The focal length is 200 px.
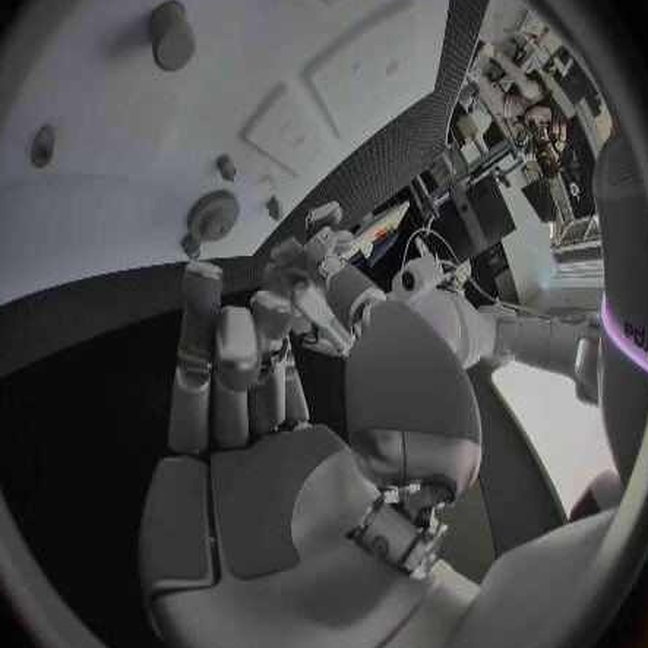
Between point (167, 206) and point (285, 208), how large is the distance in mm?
187

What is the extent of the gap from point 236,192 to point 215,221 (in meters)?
0.04

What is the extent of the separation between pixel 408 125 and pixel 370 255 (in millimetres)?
1672

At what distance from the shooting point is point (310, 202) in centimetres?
32.5

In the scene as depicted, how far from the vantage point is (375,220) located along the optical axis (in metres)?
1.31

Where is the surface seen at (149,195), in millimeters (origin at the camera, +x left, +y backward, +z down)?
(140, -105, -83)

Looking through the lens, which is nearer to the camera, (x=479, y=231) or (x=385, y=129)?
(x=385, y=129)

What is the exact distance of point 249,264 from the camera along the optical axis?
390 millimetres

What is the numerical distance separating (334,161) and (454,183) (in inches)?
42.40

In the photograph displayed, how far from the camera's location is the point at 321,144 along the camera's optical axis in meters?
0.19

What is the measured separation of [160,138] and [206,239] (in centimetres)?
11.6

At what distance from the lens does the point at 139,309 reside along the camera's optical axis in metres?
0.22

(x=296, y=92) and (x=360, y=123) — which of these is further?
(x=360, y=123)

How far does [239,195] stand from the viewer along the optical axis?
19.0 centimetres

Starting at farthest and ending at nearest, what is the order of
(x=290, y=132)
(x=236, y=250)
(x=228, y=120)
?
(x=236, y=250) → (x=290, y=132) → (x=228, y=120)

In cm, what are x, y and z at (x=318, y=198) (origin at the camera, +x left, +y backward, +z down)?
(0.9, -32.7, -18.3)

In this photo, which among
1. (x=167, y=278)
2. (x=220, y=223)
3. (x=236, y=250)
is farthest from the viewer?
(x=236, y=250)

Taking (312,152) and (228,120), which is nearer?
(228,120)

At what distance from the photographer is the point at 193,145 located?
10.2 centimetres

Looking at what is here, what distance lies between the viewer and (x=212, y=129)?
0.335 ft

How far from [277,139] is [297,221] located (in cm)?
21.7

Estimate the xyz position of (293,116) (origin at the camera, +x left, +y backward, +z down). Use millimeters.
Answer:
(25, -133, -147)

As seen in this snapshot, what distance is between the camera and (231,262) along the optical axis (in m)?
0.33
